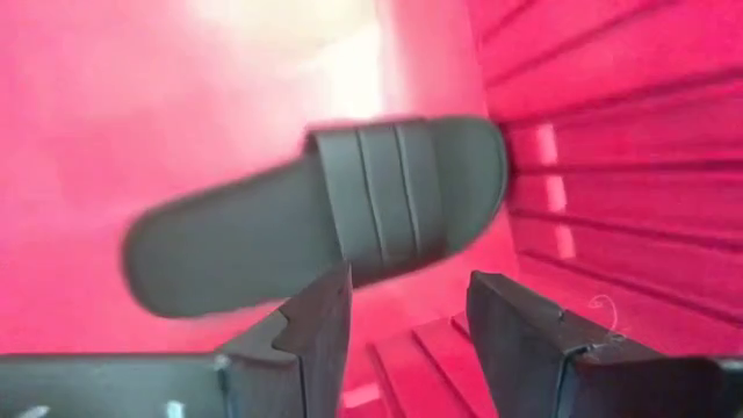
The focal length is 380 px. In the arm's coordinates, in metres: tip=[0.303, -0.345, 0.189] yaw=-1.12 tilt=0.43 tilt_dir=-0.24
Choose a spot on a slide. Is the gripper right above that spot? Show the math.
Slide: pixel (314, 221)
Where the gripper would land: (325, 231)
Error right in the image ≈ -0.008 m
Error up in the image ≈ 0.007 m
Image right, in the arm's axes = (cos(yaw), sin(yaw)) = (cos(-1.12), sin(-1.12)) = (0.436, -0.900)
Image up, in the arm's axes = (-sin(yaw), cos(yaw)) = (0.900, 0.436)
Move = error right · image right + error up · image up = -0.008 · (0.436, -0.900) + 0.007 · (0.900, 0.436) = (0.003, 0.010) m
Target = tip + move = (0.303, -0.345) + (0.003, 0.010) = (0.306, -0.335) m
Distance to move = √(0.003² + 0.010²) = 0.010 m
Lined up (within 0.02 m)? 0.010 < 0.02, so yes
